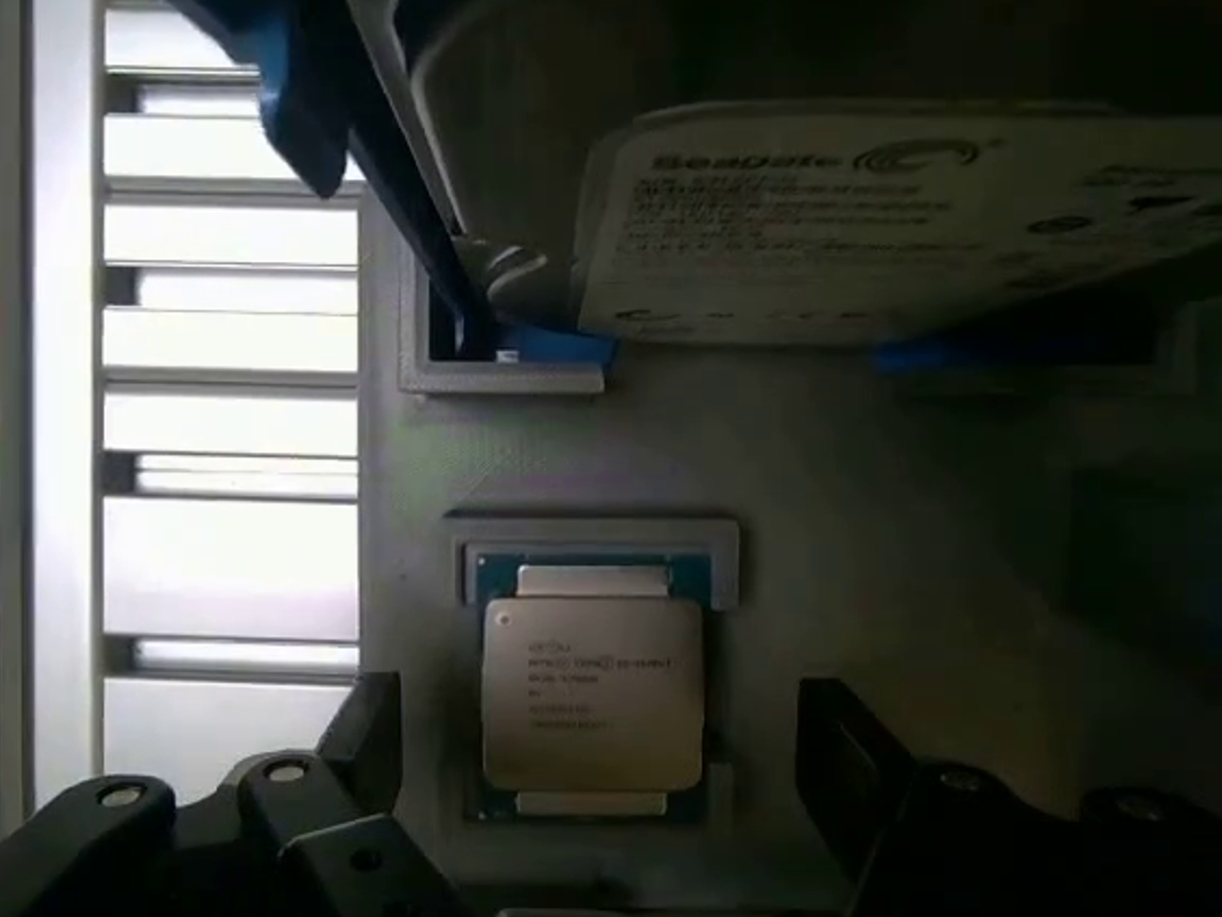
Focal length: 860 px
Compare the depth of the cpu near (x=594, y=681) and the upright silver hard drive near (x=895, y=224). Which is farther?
cpu
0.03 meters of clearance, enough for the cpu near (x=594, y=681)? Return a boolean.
False
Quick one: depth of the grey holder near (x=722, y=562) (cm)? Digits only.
16.4
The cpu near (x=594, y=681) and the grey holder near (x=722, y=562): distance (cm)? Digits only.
3.3
